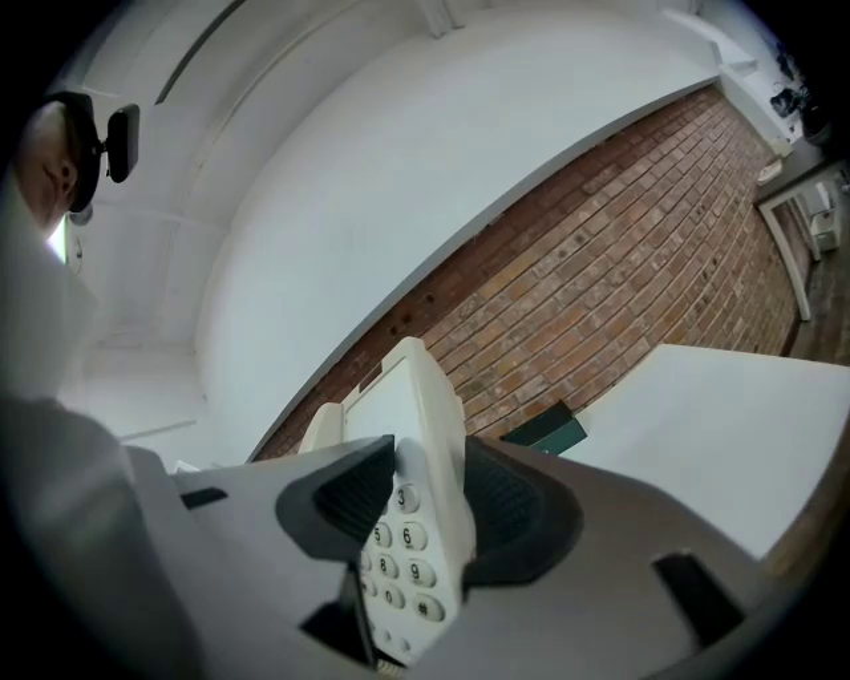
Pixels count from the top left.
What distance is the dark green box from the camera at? About 469 mm.
